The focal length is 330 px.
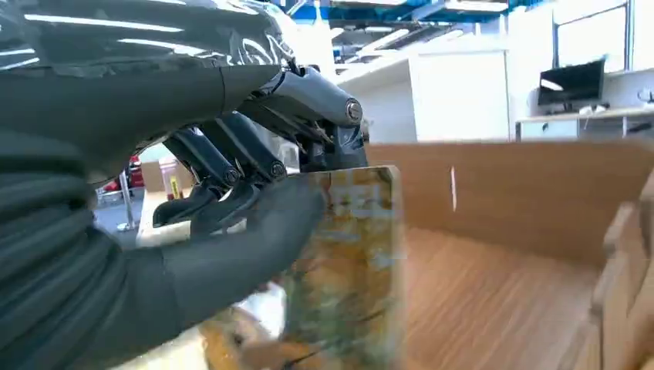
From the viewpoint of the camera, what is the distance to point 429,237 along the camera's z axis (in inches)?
9.33

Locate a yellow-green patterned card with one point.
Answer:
(348, 270)

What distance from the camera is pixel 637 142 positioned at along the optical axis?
0.134 m

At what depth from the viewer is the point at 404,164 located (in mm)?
254

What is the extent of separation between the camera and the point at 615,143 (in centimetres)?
13.9
